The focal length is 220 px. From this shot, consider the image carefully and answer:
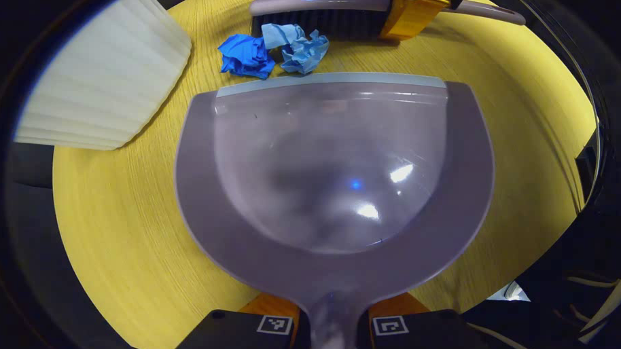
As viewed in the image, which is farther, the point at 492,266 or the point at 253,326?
the point at 492,266

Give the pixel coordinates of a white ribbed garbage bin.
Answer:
[110, 87]

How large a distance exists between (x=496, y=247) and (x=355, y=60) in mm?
243

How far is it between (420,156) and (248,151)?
0.120 m

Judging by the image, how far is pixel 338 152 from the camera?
0.142 metres

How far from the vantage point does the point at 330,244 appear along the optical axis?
0.437ft

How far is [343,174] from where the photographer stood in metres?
0.140

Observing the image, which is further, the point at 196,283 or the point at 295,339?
the point at 196,283

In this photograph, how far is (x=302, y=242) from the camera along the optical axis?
13.5cm

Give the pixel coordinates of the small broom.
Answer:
(333, 11)

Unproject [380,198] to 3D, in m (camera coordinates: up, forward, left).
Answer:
(-0.018, 0.137, -0.046)

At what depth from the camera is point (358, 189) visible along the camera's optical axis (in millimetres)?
139

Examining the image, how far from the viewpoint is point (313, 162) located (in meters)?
0.143

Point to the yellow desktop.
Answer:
[123,236]

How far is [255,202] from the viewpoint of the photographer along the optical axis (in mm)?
142

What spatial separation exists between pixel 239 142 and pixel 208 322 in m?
0.127

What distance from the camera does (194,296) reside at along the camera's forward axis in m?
0.155

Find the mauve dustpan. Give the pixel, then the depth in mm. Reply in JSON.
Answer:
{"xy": [333, 168], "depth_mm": 141}

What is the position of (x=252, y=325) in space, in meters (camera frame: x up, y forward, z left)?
(-0.066, 0.064, 0.025)

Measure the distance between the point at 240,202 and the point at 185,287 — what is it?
124 millimetres
